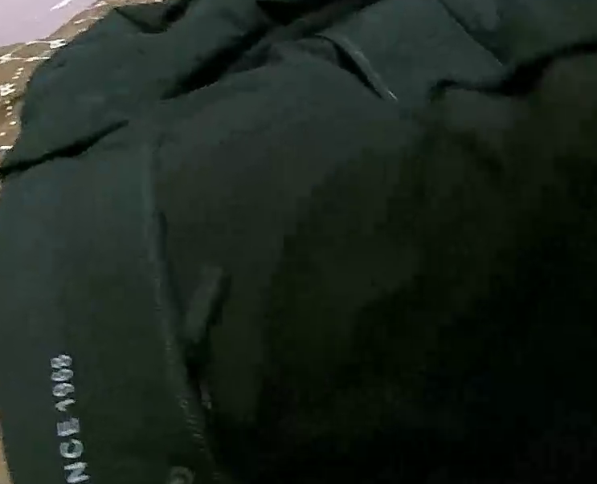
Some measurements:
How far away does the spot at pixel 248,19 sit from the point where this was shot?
260 mm
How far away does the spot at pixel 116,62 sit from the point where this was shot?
277 mm
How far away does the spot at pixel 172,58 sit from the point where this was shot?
264 mm
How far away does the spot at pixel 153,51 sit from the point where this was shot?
270 mm
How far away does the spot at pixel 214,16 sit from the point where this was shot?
263 mm
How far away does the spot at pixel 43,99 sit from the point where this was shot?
284 mm
